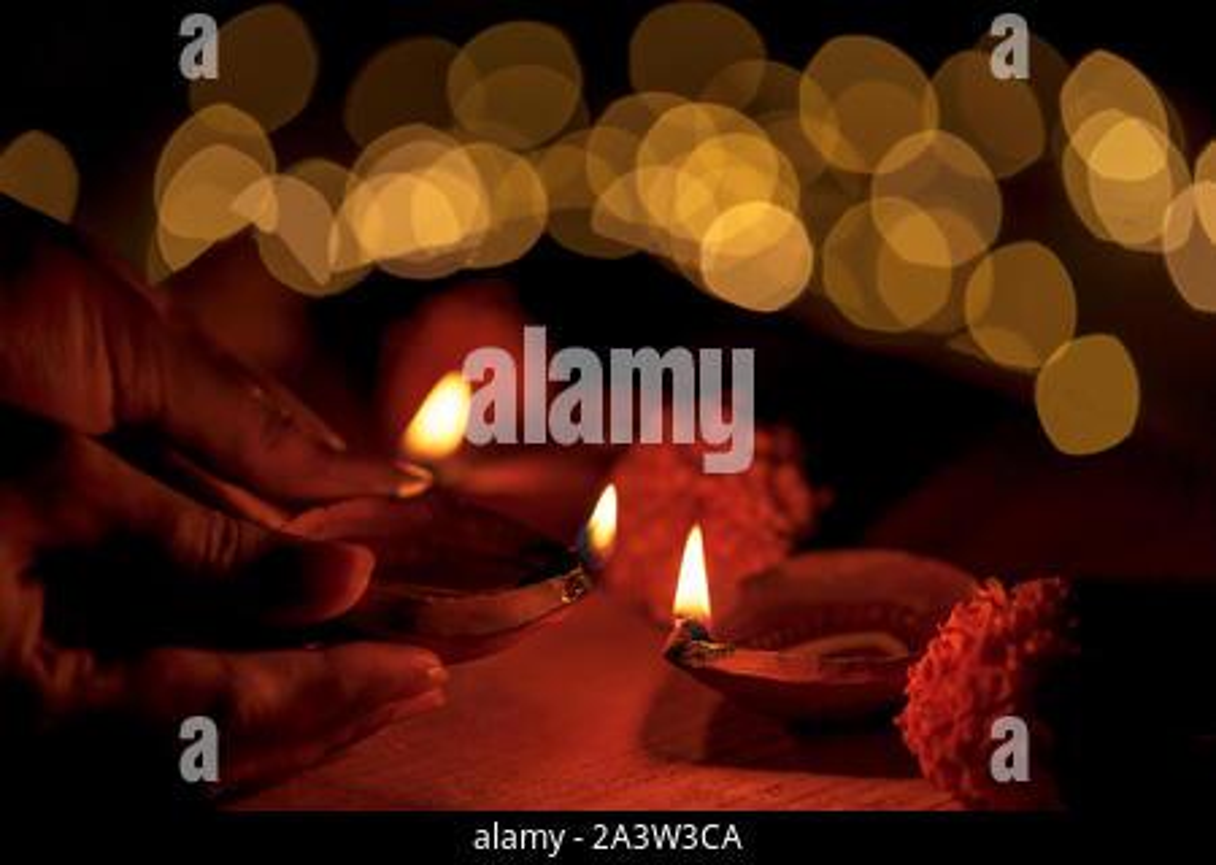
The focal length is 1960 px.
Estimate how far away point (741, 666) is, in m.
0.389
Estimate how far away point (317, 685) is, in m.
0.389
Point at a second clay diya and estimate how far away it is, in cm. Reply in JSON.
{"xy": [458, 571], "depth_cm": 43.2}
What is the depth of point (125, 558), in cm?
38.3
